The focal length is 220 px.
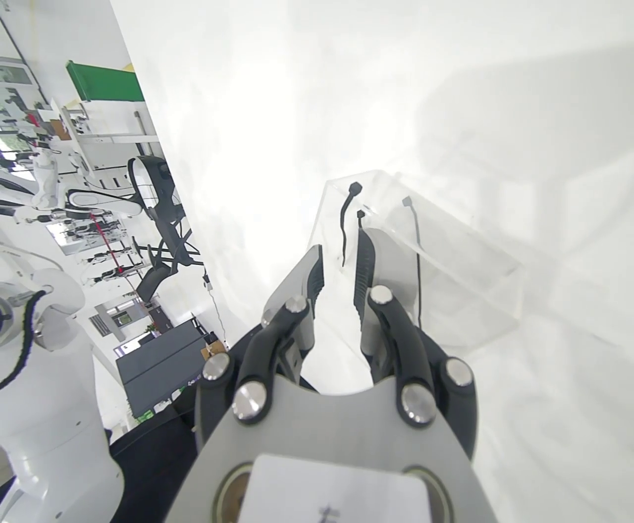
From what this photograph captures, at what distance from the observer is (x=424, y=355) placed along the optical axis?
67mm

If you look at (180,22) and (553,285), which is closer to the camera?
(553,285)

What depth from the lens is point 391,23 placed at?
10.1 cm

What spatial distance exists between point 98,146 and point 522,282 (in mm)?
3016

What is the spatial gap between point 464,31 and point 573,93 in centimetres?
4.6

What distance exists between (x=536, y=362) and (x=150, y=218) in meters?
3.00

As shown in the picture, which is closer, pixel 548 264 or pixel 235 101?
pixel 548 264

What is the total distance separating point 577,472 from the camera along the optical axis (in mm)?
117

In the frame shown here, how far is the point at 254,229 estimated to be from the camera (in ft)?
0.86

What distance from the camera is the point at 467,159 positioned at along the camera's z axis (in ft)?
0.33

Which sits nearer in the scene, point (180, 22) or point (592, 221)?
point (592, 221)

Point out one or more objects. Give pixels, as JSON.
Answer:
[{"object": "clear box", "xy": [476, 278]}]

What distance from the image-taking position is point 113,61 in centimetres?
217.4

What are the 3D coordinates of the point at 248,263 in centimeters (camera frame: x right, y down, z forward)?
(-12.2, 2.7, 30.9)

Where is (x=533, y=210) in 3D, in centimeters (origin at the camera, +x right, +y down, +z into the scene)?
(8.2, -1.4, 9.2)

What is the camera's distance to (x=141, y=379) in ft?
12.16

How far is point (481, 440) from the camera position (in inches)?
6.01
